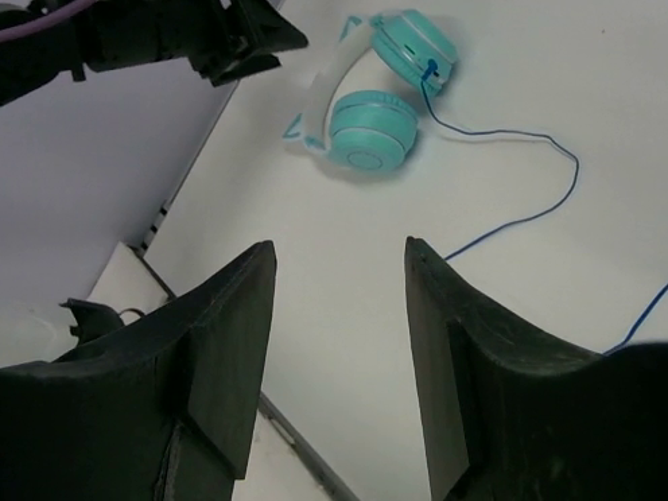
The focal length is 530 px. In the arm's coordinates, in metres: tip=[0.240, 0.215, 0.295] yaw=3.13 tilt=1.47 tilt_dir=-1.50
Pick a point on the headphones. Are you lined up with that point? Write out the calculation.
Headphones: pixel (369, 136)
Where the gripper would land if lowered straight down: (615, 395)
Error right in the picture ≈ -0.131 m
Error up in the picture ≈ 0.219 m
Picture right, in the arm's axes = (cos(yaw), sin(yaw)) = (cos(3.13), sin(3.13)) = (-1.000, 0.012)
Picture up, in the arm's axes = (-sin(yaw), cos(yaw)) = (-0.012, -1.000)
Move = error right × picture right + error up × picture up = -0.131 × (-1.000, 0.012) + 0.219 × (-0.012, -1.000) = (0.128, -0.221) m
Goal = tip + move = (0.240, 0.215) + (0.128, -0.221) = (0.368, -0.006) m
Length of the move = √(0.128² + (-0.221)²) = 0.255 m
Lined up (within 0.02 m)? 0.255 ≥ 0.02, so no
